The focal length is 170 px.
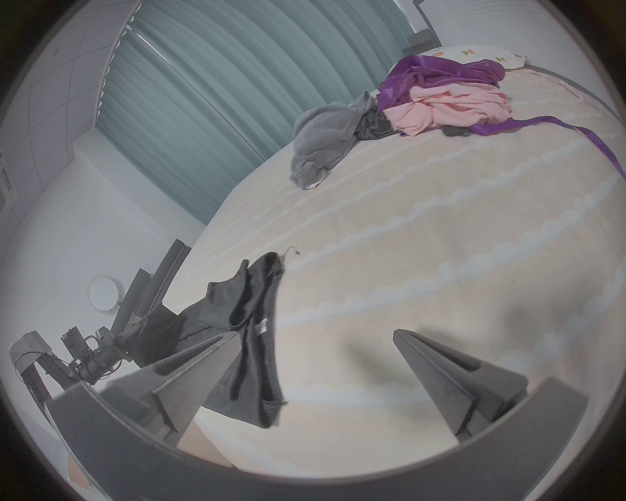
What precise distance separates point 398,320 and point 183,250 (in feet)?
9.188

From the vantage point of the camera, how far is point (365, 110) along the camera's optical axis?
0.327 m

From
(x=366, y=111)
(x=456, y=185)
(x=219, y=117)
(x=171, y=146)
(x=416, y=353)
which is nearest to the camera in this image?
(x=416, y=353)

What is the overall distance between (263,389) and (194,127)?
211.0 cm

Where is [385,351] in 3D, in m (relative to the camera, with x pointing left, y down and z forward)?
(-0.054, 0.074, 0.108)

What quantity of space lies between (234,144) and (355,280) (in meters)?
1.848

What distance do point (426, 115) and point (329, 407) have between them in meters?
0.410

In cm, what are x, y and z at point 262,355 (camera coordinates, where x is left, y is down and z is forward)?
(5.8, 12.0, 17.1)

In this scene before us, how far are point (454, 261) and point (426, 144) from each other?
0.687 ft

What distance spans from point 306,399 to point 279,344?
66 millimetres

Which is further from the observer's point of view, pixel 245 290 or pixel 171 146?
pixel 171 146

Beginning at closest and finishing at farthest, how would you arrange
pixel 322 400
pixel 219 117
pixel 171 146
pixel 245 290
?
pixel 322 400, pixel 245 290, pixel 219 117, pixel 171 146

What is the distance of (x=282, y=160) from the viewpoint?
0.769 meters

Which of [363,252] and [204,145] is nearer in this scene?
[363,252]

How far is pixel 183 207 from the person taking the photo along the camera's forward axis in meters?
2.163

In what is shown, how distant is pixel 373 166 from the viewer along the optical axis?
0.259m

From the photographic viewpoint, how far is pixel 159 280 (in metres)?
1.748

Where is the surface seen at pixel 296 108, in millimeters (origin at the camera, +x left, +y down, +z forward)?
(136, -1179, 1142)

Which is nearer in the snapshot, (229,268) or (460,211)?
(460,211)

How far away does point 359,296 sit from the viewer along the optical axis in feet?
0.488

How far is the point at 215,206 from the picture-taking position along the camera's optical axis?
2110 millimetres

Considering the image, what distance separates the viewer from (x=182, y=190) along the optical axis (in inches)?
75.14

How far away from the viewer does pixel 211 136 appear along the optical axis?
1.348m
